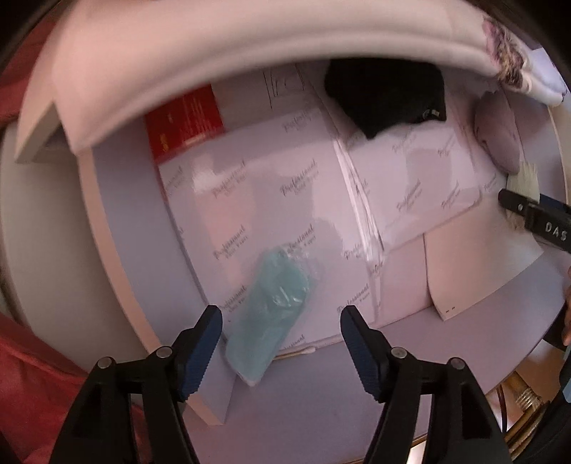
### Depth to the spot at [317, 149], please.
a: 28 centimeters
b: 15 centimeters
b

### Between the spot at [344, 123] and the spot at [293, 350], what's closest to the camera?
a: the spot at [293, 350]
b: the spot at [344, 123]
b

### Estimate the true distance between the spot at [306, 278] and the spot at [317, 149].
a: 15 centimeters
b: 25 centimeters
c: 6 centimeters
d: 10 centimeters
d

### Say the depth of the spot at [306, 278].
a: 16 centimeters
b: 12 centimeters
a

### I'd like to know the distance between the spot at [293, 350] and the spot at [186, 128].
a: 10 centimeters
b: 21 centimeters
b

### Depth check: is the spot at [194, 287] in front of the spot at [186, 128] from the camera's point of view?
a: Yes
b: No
b

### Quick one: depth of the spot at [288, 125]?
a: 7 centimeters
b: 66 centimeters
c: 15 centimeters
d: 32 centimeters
c

